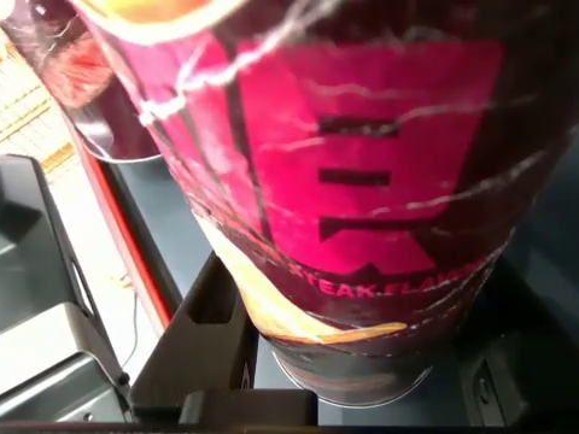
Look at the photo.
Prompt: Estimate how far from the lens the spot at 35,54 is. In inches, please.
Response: around 5.7 inches

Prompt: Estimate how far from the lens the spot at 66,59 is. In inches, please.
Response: around 5.7 inches

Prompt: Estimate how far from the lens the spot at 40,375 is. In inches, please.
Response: around 12.3 inches

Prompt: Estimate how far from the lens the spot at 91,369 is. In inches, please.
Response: around 12.7 inches

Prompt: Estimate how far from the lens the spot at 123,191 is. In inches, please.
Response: around 8.7 inches

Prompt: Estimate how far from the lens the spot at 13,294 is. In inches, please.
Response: around 13.8 inches

